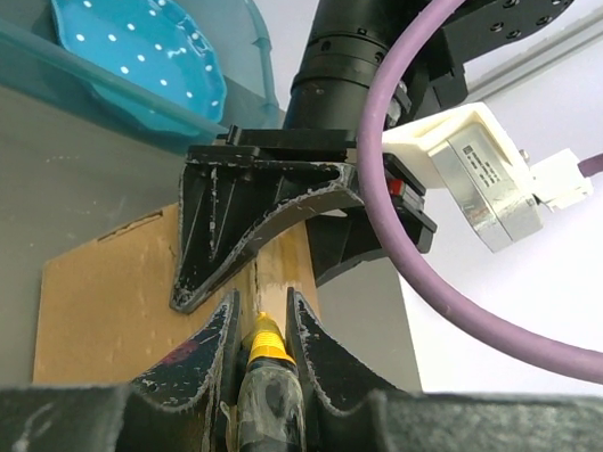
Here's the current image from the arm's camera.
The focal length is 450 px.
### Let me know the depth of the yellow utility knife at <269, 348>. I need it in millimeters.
103mm

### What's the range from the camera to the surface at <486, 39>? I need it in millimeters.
225mm

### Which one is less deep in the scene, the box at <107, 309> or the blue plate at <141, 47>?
The box

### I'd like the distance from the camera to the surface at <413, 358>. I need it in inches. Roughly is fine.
27in

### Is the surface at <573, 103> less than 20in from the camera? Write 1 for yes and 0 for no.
0

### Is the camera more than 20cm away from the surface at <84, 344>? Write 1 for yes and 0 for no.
1

